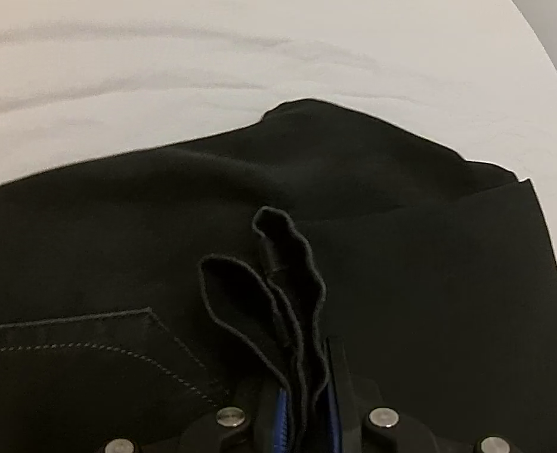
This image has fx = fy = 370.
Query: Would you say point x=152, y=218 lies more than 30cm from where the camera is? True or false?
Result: false
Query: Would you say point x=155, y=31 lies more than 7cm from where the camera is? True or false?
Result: true
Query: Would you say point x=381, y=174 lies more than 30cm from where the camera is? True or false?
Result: false
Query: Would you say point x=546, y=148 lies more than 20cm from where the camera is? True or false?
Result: true
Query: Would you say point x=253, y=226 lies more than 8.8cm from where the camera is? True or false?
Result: true
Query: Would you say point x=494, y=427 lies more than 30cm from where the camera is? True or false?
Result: false
